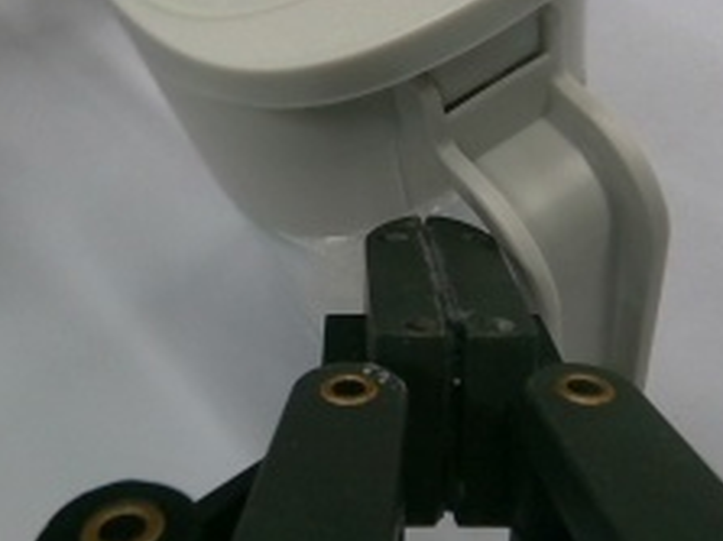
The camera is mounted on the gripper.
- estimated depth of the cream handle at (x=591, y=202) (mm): 97
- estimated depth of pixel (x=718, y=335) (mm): 166
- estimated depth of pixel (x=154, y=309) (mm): 205
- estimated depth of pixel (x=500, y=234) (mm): 94
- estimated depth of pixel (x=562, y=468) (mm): 64
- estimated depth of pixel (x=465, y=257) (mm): 96
